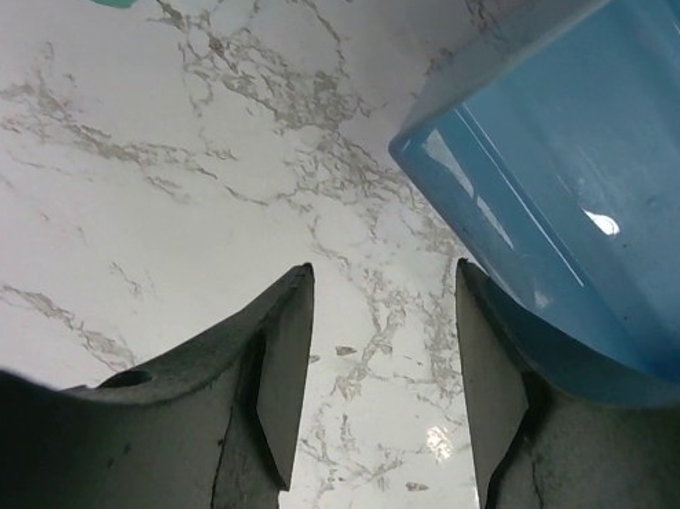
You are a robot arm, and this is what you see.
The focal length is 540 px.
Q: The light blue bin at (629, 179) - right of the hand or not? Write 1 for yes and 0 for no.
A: 1
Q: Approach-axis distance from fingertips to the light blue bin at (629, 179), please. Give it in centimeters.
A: 4.4 centimeters
